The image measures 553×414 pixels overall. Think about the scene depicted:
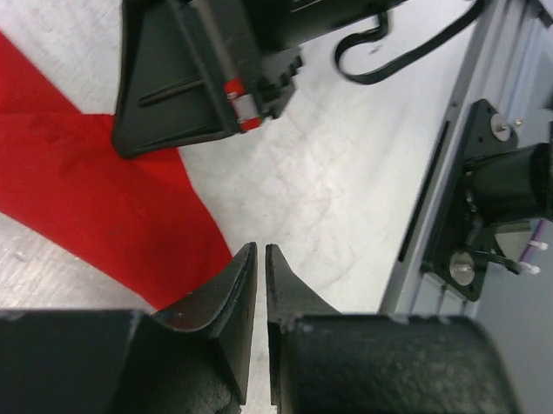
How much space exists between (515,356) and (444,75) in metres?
0.279

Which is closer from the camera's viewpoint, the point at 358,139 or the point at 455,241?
the point at 358,139

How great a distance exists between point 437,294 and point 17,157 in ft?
1.005

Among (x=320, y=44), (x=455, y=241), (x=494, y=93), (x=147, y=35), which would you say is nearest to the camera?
(x=147, y=35)

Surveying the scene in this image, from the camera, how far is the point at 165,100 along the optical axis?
6.08 inches

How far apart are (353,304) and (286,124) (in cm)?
13.9

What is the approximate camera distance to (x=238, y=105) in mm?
127

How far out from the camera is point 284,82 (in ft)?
0.478

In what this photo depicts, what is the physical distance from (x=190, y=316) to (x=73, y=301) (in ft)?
0.436

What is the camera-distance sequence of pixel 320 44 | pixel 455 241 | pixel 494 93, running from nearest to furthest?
pixel 320 44, pixel 455 241, pixel 494 93

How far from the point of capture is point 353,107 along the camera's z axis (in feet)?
0.908

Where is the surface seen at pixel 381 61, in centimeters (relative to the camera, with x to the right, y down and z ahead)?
(9.3, -12.8, 30.1)

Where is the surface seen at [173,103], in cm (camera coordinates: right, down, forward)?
(-4.6, -4.7, 15.3)

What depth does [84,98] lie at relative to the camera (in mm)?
187

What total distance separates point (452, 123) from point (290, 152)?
0.189 m

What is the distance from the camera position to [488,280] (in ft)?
1.064

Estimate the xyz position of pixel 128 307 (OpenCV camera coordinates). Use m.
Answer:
(-0.080, 0.054, 0.182)

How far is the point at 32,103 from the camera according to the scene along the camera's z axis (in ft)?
0.554

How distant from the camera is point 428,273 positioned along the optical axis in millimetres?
287

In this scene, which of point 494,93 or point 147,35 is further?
point 494,93

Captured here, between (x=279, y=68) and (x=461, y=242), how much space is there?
24.5 cm

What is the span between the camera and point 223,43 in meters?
0.119

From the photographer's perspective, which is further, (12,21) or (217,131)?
(12,21)
